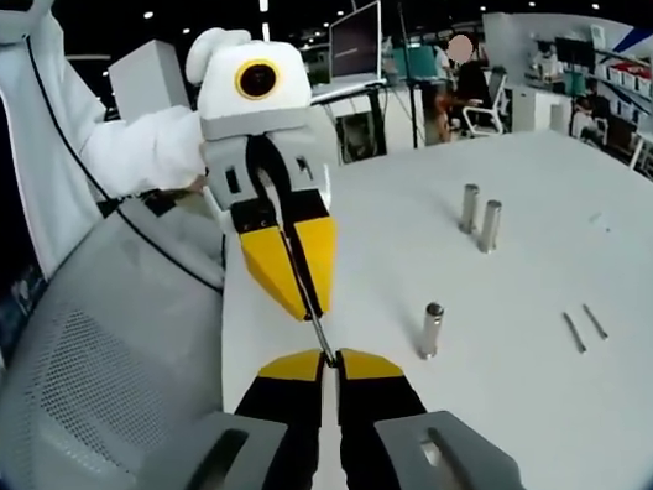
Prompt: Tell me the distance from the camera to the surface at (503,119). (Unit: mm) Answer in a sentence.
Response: It's roughly 2627 millimetres from the lens.

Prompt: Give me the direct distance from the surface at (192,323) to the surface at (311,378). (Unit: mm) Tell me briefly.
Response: Roughly 234 millimetres in a straight line.

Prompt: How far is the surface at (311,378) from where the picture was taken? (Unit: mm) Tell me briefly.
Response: Maybe 84 millimetres.

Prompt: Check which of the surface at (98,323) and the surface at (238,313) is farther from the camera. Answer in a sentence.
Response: The surface at (238,313) is further.

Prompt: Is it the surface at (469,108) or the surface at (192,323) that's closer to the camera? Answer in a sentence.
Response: I'd say the surface at (192,323).

